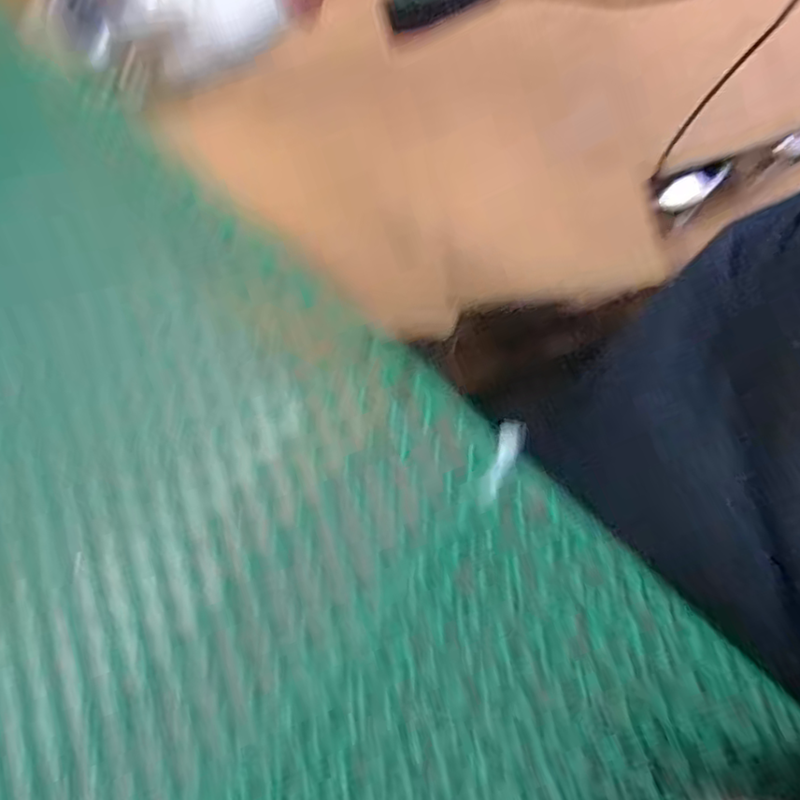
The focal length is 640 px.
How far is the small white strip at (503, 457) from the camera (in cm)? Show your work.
Edges: (515, 421), (488, 504)
Real size ≈ 3.0 cm
Size in the image = √((515 − 488)² + (504 − 421)²) = 87 px
Distance from the camera = focal length × real size ÷ size in the image = 640 × 3.0 ÷ 87 = 22.1 cm
